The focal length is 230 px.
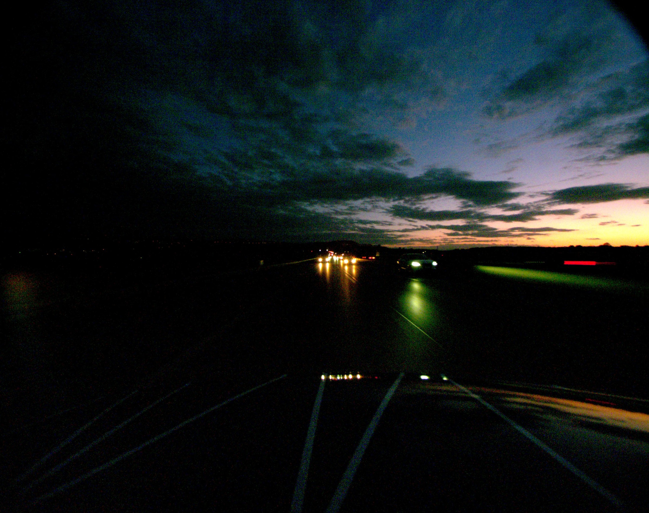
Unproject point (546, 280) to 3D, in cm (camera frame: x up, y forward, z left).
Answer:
(-92, 993, -960)

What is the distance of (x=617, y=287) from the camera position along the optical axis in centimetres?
748

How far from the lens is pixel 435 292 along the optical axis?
9.86 meters

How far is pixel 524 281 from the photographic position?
429 inches

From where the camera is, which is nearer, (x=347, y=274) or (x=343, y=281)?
(x=343, y=281)

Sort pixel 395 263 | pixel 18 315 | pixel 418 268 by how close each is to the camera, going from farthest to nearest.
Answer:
pixel 395 263 → pixel 418 268 → pixel 18 315

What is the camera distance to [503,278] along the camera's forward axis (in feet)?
40.1

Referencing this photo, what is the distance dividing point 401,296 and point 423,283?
443cm

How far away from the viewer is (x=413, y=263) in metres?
19.2

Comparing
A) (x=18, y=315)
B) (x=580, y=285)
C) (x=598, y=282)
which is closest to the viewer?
(x=18, y=315)

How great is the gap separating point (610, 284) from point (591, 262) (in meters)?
17.8

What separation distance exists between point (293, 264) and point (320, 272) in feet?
59.0

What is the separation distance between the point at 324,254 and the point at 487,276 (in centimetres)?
4814

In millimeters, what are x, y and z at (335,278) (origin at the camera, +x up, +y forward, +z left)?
(-1455, 16724, -727)

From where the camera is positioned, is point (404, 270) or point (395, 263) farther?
point (395, 263)

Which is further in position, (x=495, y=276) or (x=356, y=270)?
(x=356, y=270)

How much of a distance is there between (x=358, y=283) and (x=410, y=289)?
3.52 metres

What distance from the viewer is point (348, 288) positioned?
11.5m

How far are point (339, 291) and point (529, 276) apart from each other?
898 centimetres

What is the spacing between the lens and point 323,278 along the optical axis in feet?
57.4

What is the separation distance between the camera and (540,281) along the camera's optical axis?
10147 mm

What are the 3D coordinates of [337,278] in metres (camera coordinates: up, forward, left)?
(-1.45, 17.19, -0.85)

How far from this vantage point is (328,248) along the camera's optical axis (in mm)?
63257
